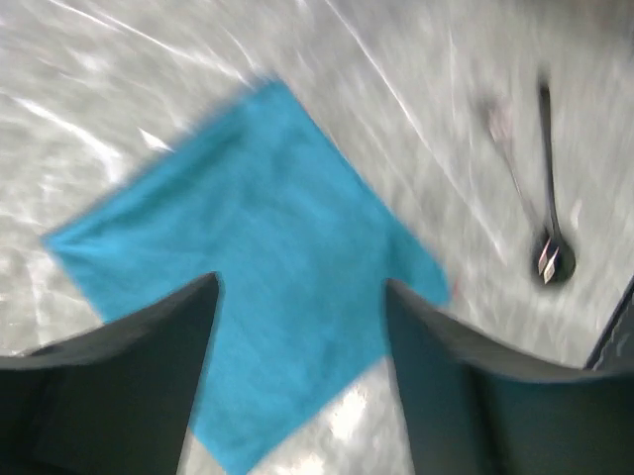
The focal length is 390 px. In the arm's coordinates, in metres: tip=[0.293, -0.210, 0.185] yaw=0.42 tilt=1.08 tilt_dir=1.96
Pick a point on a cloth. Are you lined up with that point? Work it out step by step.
Cloth: at (256, 202)
Where the gripper would land if lowered straight down: (299, 302)
Error right in the picture ≈ -0.039 m
Error up in the picture ≈ 0.085 m
Picture right, in the arm's axes = (cos(yaw), sin(yaw)) = (cos(0.42), sin(0.42)) = (0.913, 0.408)
Picture up, in the arm's axes = (-sin(yaw), cos(yaw)) = (-0.408, 0.913)
Move = error right * picture right + error up * picture up = -0.039 * (0.913, 0.408) + 0.085 * (-0.408, 0.913) = (-0.070, 0.062) m
Goal = tip + move = (0.293, -0.210) + (-0.070, 0.062) = (0.223, -0.148) m
Distance to move = sqrt((-0.070)^2 + 0.062^2) = 0.094 m
Lined up (within 0.02 m)? 0.094 >= 0.02, so no
